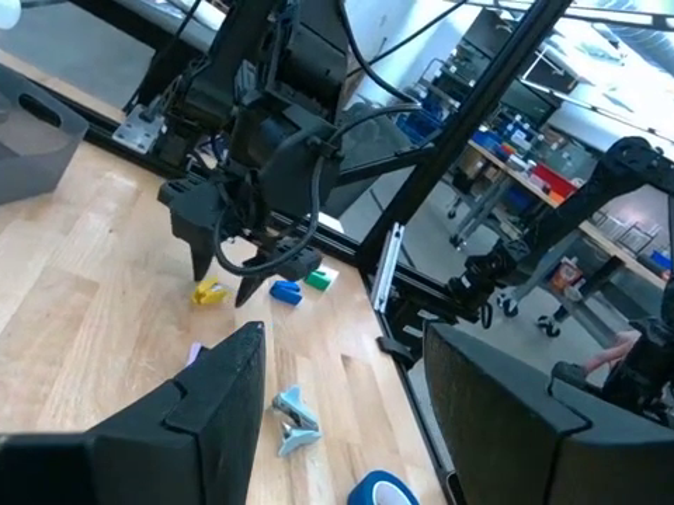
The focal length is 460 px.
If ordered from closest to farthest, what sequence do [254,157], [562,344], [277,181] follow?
[277,181], [254,157], [562,344]

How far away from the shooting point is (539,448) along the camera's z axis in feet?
0.212

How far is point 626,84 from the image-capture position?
4948 mm

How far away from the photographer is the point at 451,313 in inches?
34.82

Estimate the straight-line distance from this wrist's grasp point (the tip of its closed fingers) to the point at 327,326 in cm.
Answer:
48.2

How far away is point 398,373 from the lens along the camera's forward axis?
0.592 metres

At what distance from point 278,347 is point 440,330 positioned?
40.8 cm

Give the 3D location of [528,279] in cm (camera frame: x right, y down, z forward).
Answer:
(34.7, 5.0, 85.5)

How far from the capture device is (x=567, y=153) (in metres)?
5.132

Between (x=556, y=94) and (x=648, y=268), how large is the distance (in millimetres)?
2775

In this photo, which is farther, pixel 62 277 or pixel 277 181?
pixel 62 277

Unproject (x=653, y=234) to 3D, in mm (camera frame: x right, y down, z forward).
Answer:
(2344, -129, 3555)

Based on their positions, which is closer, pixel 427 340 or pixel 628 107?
pixel 427 340

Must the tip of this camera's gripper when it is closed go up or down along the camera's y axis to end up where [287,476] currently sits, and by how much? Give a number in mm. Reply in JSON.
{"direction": "down", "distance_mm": 160}

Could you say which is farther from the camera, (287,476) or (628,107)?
(628,107)

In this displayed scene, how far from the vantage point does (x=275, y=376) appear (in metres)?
0.449

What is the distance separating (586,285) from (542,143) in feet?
6.738

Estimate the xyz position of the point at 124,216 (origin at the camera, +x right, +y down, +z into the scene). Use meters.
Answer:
(-0.250, -0.042, 0.515)

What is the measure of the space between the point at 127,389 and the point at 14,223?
205 mm

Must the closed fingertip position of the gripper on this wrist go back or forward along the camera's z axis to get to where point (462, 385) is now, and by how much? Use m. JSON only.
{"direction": "back", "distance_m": 0.023}

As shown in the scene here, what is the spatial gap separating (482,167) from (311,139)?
213.53 inches

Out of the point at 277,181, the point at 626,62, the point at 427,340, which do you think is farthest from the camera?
the point at 626,62

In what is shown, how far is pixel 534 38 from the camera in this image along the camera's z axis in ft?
2.111

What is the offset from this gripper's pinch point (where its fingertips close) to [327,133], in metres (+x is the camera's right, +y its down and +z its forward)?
(-0.009, -0.114, 0.253)

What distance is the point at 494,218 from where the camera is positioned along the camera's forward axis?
15.967 ft

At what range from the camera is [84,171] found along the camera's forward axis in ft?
1.778

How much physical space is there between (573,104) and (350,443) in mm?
5711
